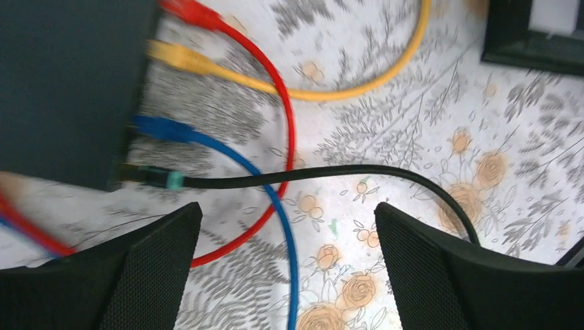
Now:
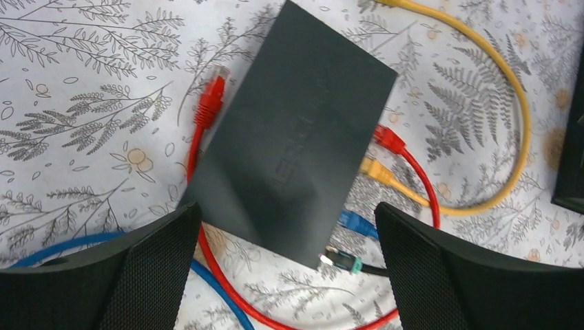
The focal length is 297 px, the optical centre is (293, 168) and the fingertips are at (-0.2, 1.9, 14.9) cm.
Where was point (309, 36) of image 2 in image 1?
out of view
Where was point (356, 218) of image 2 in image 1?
[162, 123]
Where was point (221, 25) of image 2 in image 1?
out of view
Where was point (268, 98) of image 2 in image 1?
out of view
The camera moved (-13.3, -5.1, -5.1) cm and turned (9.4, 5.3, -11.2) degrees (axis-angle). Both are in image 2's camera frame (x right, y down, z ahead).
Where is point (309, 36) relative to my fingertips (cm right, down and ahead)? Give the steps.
Same point in image 1: out of view, so can't triangulate
Depth: about 20.6 cm
Right of the camera = (x - centre x) * depth / focal length = (309 - 293) * 20.6 / 297 = 1.1 cm
Down from the camera = (y - centre y) * depth / focal length = (36 - 168) * 20.6 / 297 = -9.2 cm
Offset = (right, down, depth) - fingertips = (1.1, -9.2, 20.6) - (-0.2, 1.9, 14.9) = (1.3, -11.1, 5.7) cm
Between the fingers? no
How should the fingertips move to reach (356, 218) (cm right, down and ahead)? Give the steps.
Same point in image 1: (162, 123)
Lens distortion: small
Without the rotation = (162, 123) rotated by (-9.4, -5.3, 11.2) degrees = (138, 143)
Shift in x = 138 - 356 = -218 px
Pixels from centre = 138 - 293 = -155 px
Depth = (focal length * move right - pixels from centre * move ahead) / shift = (297 * (-13.3) - (-155) * (-5.1)) / (-218) = (-3950.1 - 790.5) / (-218) = -4740.6 / (-218) = 21.7 cm
Right of the camera = (x - centre x) * depth / focal length = (356 - 293) * 21.7 / 297 = 4.6 cm
Down from the camera = (y - centre y) * depth / focal length = (218 - 168) * 21.7 / 297 = 3.7 cm
Offset = (right, down, depth) - fingertips = (4.6, 3.7, 21.7) - (-0.2, 1.9, 14.9) = (4.8, 1.8, 6.8) cm
Between the fingers? no
